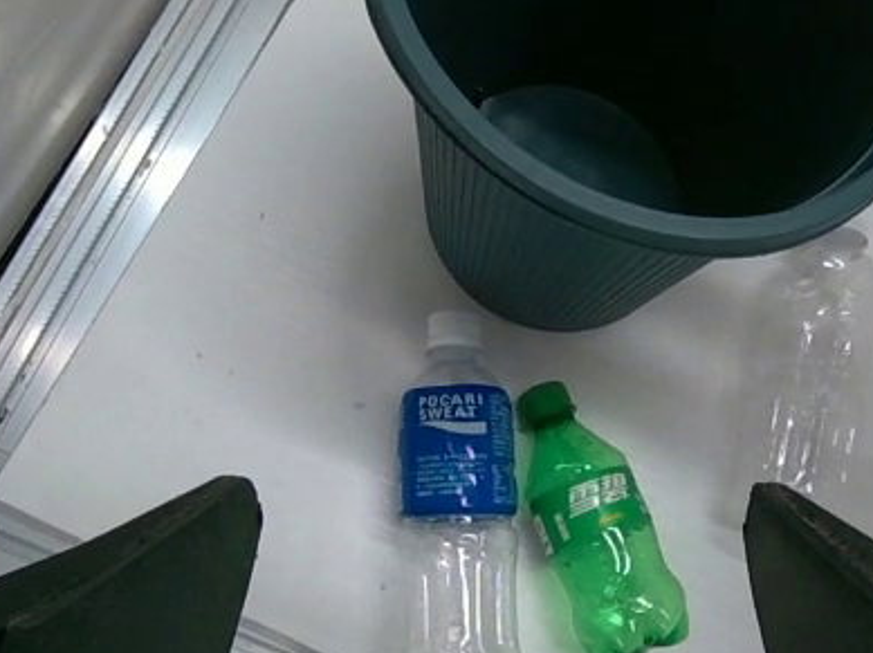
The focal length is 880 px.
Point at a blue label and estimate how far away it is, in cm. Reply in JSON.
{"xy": [458, 454], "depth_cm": 45.9}
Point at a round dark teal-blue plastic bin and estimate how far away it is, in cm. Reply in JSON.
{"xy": [546, 236], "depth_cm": 36.1}
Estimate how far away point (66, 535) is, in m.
0.48
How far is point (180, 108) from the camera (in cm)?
53.6
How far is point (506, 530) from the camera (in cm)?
48.3
